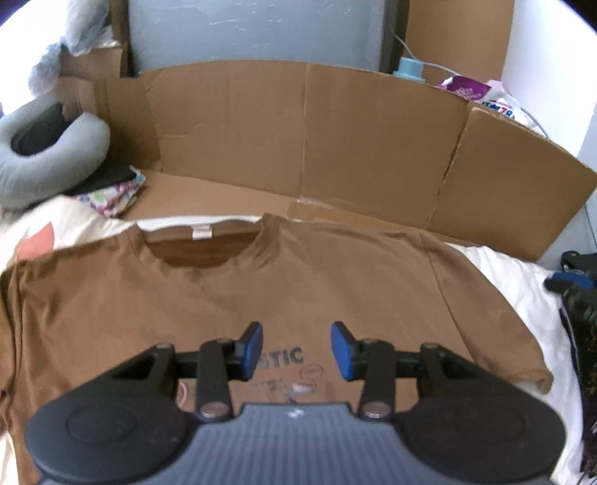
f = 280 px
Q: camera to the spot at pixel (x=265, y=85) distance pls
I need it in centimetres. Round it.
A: 33 centimetres
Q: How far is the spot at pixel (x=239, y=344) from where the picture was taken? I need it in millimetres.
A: 103 millimetres
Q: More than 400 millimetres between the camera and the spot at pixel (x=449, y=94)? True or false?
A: false
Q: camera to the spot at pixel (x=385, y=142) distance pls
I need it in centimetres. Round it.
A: 33 centimetres
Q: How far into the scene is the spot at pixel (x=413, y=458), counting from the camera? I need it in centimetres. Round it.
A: 4 centimetres
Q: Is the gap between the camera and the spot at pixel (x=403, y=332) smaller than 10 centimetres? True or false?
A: false
